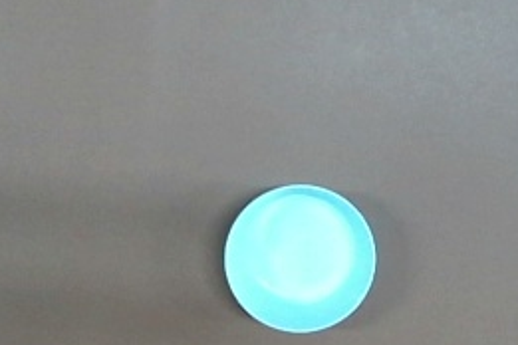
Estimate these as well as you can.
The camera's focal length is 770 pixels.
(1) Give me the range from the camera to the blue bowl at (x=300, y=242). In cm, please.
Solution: The camera is 64.1 centimetres from the blue bowl at (x=300, y=242).
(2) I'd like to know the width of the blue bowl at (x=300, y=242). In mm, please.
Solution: That'd be about 119 millimetres.
